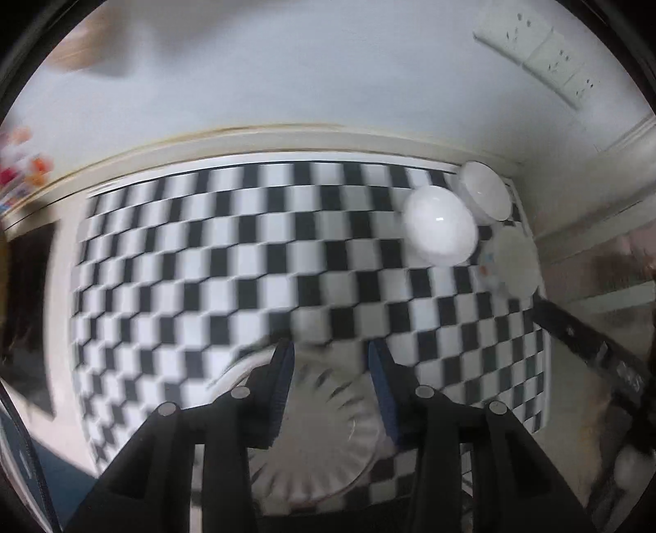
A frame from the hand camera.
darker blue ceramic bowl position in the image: Darker blue ceramic bowl not found.
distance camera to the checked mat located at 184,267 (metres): 0.30
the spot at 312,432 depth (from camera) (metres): 0.25
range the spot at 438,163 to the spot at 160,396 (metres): 0.59
